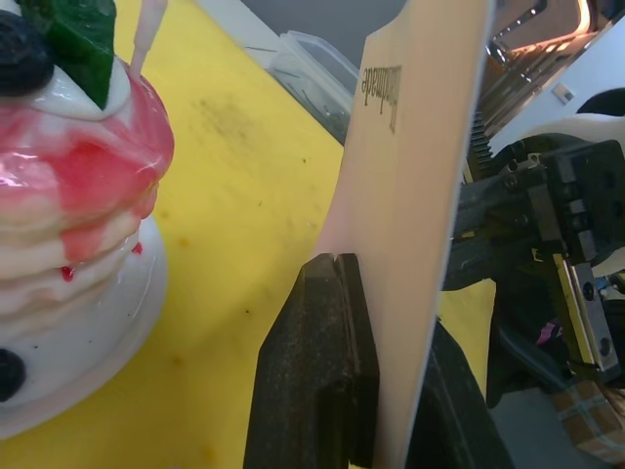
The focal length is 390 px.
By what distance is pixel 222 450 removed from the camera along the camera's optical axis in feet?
0.40

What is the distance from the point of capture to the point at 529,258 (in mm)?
135

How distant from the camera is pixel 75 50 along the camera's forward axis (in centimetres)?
7.8

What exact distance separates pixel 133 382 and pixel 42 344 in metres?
0.03

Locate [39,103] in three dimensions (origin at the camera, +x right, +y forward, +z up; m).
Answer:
(-0.054, 0.076, 0.026)

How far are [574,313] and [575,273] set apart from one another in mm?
14

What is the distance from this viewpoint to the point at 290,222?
0.23 metres

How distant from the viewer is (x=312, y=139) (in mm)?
342

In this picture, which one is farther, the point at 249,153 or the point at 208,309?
the point at 249,153

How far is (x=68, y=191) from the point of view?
3.07 inches

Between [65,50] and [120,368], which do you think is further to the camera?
[120,368]

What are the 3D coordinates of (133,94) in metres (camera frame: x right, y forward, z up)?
(-0.048, 0.103, 0.038)

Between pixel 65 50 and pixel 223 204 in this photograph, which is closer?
pixel 65 50

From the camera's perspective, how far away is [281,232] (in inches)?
8.79

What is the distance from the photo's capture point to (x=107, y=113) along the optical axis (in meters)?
0.09

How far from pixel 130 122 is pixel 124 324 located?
0.208ft

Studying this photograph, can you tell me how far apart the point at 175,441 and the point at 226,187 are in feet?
0.45

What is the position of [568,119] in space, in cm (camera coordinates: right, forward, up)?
(10.2, 15.2, 4.6)

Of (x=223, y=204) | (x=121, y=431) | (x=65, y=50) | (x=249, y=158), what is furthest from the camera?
(x=249, y=158)

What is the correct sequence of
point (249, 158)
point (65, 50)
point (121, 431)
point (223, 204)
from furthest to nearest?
point (249, 158), point (223, 204), point (121, 431), point (65, 50)

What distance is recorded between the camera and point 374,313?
6.5 centimetres

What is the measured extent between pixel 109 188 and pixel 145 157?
0.046 ft

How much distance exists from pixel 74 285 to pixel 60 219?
0.03 m
